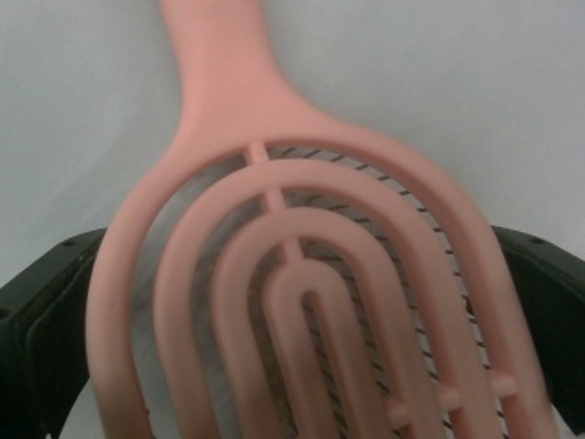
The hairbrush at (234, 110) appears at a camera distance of 74 millimeters.
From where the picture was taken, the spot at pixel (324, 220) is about 66 millimeters away.
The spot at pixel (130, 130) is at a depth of 99 millimeters.
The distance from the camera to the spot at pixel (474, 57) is 113 millimeters.
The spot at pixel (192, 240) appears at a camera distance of 64 millimeters.
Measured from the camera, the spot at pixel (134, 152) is 99 millimeters away.
